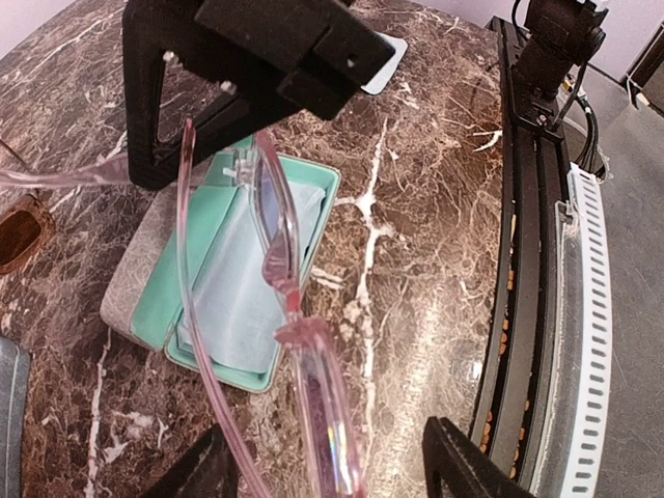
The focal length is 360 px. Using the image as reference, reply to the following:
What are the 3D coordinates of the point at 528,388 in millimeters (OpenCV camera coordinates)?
(148, 99, 214)

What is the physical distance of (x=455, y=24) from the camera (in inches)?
16.99

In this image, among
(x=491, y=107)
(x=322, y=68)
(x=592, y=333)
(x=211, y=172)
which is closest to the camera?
(x=322, y=68)

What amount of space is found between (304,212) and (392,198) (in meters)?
0.070

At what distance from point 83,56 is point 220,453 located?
1.548 ft

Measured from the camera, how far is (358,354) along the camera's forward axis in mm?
211

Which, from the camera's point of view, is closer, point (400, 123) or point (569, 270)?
point (569, 270)

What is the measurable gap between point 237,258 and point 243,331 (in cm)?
4.4

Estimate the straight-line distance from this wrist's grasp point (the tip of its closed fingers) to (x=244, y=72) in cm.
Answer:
11.2

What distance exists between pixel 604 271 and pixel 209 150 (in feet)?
1.089

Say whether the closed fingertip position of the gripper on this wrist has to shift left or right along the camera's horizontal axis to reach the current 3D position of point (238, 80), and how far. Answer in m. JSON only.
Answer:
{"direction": "left", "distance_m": 0.029}

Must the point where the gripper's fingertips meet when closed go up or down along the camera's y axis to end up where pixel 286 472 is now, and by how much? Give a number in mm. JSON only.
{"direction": "down", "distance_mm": 72}

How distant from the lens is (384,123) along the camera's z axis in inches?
11.96

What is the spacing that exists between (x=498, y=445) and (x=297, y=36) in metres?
0.244

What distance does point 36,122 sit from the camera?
0.904 ft

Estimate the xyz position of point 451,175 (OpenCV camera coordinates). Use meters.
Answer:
(0.109, -0.063, 0.284)

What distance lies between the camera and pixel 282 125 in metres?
0.291

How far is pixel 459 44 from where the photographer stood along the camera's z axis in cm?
39.9

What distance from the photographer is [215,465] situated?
81 mm

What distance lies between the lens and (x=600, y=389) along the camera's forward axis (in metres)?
0.206

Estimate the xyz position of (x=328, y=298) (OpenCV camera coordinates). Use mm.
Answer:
(3, 30, 226)

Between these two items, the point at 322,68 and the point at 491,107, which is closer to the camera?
the point at 322,68

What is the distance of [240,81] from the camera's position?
0.329 feet

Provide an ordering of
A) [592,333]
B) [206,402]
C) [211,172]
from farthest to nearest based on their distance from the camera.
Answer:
[592,333], [206,402], [211,172]

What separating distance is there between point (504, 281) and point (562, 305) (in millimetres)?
57

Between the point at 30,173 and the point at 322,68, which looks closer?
the point at 322,68

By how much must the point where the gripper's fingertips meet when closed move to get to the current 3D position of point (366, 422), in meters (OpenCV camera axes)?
(0.023, 0.048, 0.100)
